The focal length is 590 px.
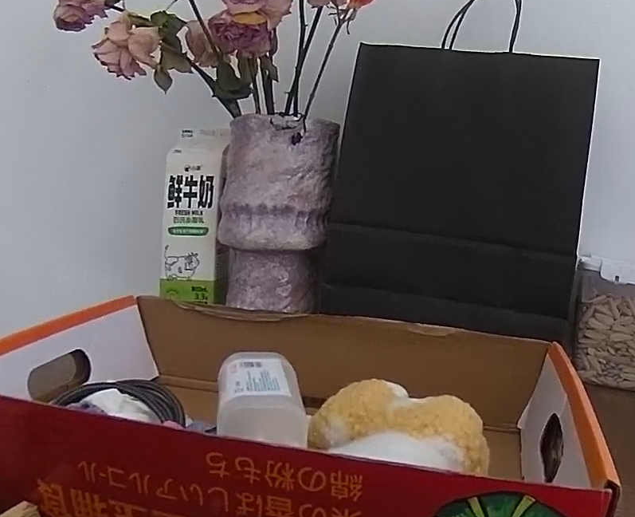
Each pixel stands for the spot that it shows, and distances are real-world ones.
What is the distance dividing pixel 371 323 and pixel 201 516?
8.96 inches

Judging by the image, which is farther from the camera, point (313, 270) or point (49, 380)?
point (313, 270)

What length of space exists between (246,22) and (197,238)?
0.27m

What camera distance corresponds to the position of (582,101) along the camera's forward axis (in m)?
0.52

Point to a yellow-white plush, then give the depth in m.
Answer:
(401, 428), 0.263 m

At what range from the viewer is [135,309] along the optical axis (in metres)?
0.46

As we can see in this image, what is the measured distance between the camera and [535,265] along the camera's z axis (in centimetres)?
54.5

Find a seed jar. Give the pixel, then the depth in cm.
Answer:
(624, 329), 52.0 cm

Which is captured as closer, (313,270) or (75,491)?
(75,491)

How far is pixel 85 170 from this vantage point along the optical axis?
2.940ft

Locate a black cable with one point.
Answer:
(130, 392)

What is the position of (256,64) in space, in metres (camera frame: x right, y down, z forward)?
(-0.072, -0.212, 0.620)

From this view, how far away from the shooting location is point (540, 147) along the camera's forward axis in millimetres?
540

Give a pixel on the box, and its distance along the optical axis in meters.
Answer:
(273, 504), 0.200 meters

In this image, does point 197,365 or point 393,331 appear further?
point 197,365

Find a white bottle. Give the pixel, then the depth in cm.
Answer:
[261,396], 26.0 cm

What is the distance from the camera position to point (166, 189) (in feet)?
2.33

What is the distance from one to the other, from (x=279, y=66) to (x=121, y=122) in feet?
1.00

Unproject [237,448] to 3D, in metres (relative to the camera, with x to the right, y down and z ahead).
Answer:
(-0.030, 0.065, 0.200)

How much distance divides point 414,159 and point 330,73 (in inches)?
8.19

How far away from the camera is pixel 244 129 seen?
64.7 cm

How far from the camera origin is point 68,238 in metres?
0.92
